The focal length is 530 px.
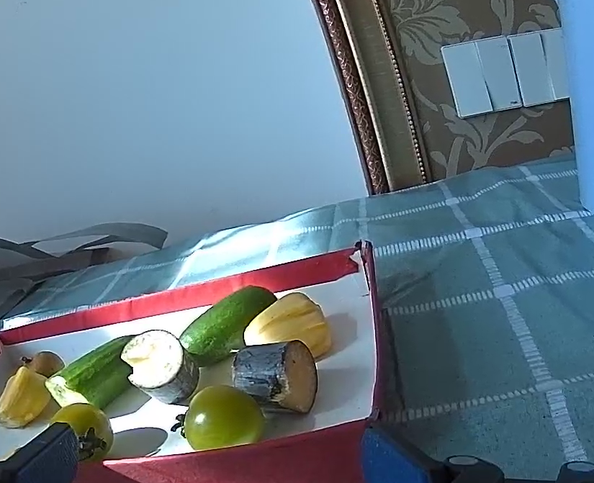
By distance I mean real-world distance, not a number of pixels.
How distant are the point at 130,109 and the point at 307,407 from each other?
0.610m

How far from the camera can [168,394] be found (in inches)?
10.83

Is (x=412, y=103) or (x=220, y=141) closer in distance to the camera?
(x=412, y=103)

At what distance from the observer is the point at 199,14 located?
68.8cm

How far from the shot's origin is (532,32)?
58.6cm

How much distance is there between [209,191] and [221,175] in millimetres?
29

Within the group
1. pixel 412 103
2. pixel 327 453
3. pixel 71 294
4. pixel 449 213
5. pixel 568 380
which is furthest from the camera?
pixel 412 103

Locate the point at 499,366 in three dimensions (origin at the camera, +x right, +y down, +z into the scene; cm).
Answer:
(10.2, 5.9, 25.1)

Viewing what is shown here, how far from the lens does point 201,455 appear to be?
0.616 ft

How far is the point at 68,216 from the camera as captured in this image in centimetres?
79.8

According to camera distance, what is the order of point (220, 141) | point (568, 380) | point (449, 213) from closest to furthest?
point (568, 380) → point (449, 213) → point (220, 141)

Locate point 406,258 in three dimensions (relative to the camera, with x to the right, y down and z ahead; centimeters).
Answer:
(8.4, 1.1, 40.7)

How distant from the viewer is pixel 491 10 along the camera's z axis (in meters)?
0.588

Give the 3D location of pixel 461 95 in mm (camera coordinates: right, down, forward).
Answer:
(202, -179, 619)

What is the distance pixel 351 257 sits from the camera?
359mm

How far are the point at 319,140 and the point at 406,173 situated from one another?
0.456 feet

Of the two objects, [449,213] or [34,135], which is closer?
[449,213]

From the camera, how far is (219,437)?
0.716 feet

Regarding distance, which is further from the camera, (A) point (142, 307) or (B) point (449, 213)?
(B) point (449, 213)

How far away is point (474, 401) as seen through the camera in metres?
0.232

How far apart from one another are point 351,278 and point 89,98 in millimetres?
561

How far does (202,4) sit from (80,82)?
0.710 feet

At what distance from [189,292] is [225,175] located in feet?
1.310
